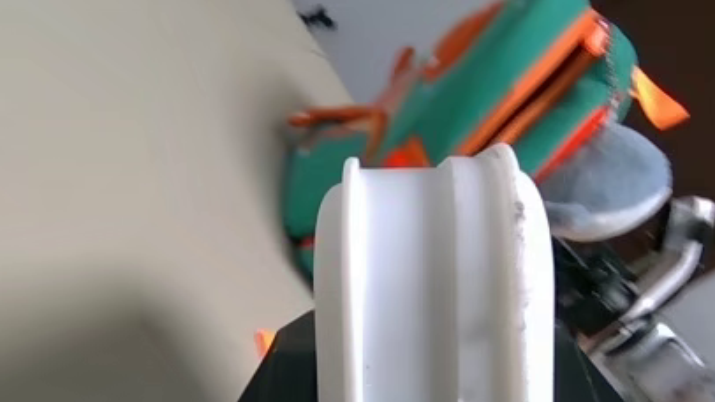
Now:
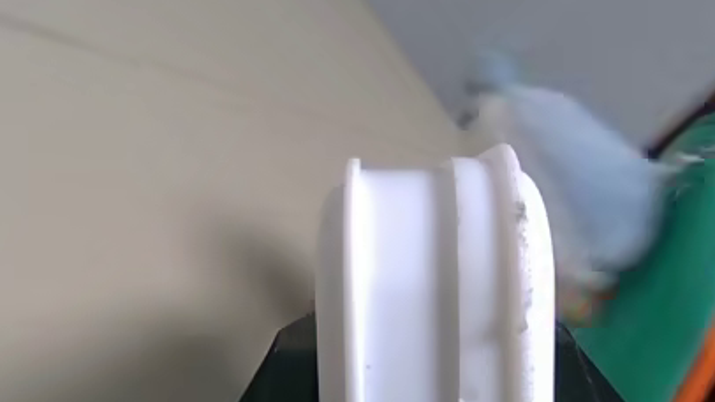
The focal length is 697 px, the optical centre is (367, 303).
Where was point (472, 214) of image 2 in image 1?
moved
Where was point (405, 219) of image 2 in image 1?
moved
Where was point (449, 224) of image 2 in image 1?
moved
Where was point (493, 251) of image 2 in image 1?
moved
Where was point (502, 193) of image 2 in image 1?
moved
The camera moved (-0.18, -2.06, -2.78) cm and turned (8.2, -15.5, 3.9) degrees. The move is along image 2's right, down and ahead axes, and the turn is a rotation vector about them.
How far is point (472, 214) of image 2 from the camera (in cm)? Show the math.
Match in image 1: it moved, so can't triangulate
Estimated depth ≈ 8.4 cm
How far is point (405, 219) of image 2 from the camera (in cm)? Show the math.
Match in image 1: it moved, so can't triangulate
Estimated depth ≈ 8.6 cm
